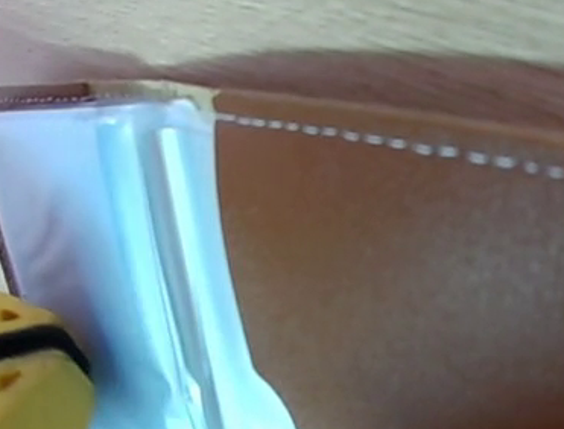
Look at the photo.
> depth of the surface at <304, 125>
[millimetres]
75 mm
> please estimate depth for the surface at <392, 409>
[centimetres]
7.8 cm
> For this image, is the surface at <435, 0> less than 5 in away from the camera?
yes
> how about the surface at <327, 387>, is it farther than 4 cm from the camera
yes
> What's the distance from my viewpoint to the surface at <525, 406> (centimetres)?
6.3 cm
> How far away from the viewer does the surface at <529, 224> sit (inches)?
2.3 in
